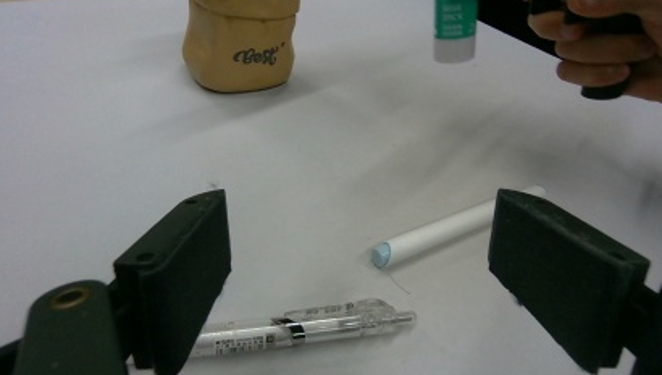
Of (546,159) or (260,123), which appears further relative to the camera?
(546,159)

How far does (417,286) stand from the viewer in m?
0.183

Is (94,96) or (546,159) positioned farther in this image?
(546,159)

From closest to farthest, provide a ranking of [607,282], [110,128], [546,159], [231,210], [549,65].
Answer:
[607,282]
[231,210]
[110,128]
[546,159]
[549,65]

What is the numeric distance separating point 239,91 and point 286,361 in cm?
19.5

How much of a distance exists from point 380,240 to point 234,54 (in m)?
0.160

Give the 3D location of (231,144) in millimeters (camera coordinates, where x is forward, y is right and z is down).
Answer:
(230, -65, -28)

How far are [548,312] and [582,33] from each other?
0.218 m

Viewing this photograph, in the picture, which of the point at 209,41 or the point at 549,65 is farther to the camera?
the point at 549,65

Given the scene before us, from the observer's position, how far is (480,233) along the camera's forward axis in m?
0.219

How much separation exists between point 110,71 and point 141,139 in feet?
0.278

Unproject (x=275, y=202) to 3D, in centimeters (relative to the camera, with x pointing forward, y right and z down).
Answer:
(20.3, -3.2, 0.9)

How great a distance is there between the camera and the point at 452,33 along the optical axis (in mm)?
208

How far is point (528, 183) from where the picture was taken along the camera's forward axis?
0.873 feet

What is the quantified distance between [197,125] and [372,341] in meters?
0.175

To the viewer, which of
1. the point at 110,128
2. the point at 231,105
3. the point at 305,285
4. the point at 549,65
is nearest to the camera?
the point at 305,285

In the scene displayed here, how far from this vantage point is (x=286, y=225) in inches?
7.62

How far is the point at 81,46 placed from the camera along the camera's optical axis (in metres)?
0.275

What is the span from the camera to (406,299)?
177 mm

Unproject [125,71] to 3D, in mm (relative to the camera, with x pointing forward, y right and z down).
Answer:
(263, -155, -87)

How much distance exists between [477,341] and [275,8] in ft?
0.759

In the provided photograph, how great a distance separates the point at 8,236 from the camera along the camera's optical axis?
0.158 meters

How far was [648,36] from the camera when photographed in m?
0.214
